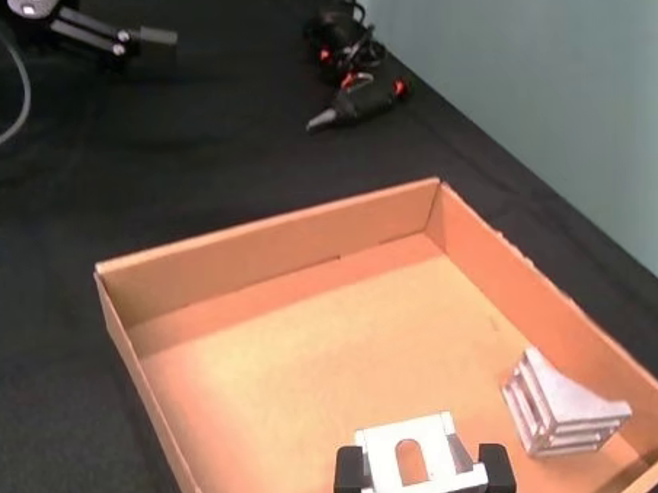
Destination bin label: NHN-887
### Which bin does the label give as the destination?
NHN-887

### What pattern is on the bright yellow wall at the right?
The wall isn't yellow; it's a plain pale blue-green.

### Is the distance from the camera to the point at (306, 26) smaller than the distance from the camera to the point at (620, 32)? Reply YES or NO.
YES.

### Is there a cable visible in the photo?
Yes, there is.

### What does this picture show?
An open, shallow cardboard box on a black surface holds a pale metallic slatted part, with gripper fingers around a silver piece at the bottom edge and a dark tool with red accents in the background.

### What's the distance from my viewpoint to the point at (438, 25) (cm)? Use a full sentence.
The point at (438, 25) appears at a camera distance of 92.6 cm.

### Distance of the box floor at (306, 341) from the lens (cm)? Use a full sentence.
The distance between the lens and the box floor at (306, 341) is 29.3 cm.

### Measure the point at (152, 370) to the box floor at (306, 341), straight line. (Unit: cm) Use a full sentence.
The real-world distance between the point at (152, 370) and the box floor at (306, 341) is approximately 7.4 cm.

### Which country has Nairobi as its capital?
Kenya

